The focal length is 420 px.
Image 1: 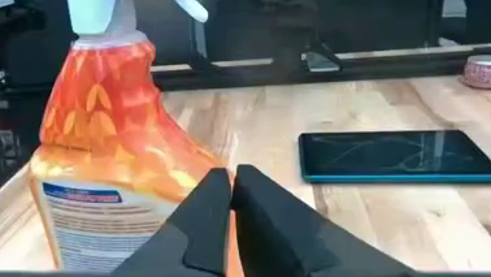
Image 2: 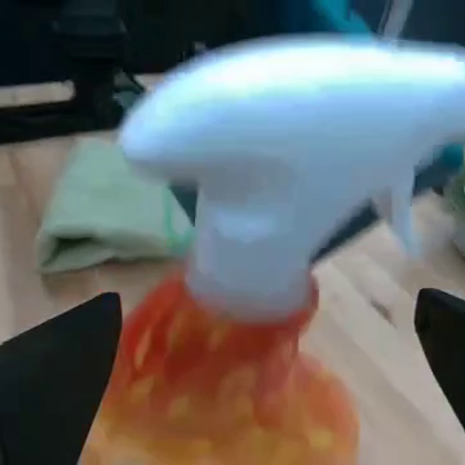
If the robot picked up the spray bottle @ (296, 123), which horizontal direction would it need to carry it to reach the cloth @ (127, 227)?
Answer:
left
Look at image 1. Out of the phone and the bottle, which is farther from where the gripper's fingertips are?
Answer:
phone
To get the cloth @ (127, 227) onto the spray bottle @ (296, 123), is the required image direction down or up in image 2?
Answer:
up
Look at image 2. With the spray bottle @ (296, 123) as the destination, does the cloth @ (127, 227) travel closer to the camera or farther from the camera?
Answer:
closer
